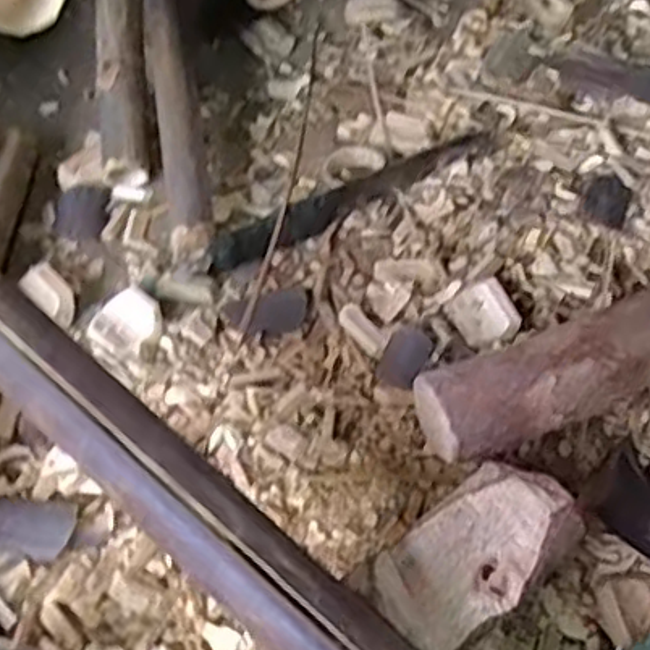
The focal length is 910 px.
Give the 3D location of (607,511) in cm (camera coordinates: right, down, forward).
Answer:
(18.4, 12.2, 59.0)

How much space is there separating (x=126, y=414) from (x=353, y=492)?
17.8 centimetres

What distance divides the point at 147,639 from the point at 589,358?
331 mm

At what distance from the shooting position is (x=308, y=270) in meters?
0.72

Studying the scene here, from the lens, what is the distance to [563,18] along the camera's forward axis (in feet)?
2.83

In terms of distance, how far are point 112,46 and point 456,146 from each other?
0.31 meters

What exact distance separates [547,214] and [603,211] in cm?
4.3

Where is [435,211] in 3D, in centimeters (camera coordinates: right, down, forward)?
(9.0, -9.2, 74.4)

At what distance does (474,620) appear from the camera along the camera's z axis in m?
0.51

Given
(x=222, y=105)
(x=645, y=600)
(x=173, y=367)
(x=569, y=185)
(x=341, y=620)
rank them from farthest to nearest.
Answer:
(x=222, y=105) > (x=569, y=185) > (x=173, y=367) > (x=645, y=600) > (x=341, y=620)

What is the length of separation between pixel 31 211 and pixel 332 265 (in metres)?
0.27

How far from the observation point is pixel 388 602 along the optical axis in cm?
50.5

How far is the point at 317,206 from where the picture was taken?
723 mm

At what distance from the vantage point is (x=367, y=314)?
0.69 metres

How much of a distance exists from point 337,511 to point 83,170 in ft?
1.25

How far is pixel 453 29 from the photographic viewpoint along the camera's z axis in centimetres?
87.1

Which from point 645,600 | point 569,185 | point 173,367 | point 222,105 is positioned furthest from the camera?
point 222,105

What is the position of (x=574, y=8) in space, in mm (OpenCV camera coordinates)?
(235, -297, 874)

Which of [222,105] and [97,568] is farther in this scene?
[222,105]

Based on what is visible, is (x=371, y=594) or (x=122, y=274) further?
(x=122, y=274)

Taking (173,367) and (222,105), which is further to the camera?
(222,105)

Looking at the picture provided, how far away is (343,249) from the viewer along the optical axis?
2.398ft

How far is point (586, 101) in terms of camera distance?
790mm
